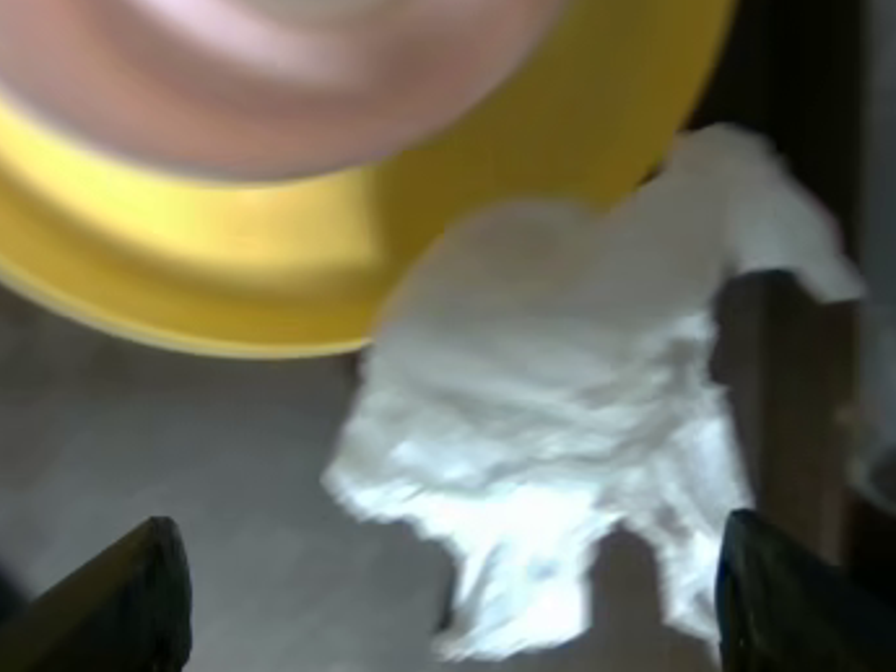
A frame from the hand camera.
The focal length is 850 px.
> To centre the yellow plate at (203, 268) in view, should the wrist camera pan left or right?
Left.
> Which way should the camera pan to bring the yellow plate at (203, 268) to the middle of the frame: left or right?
Left.
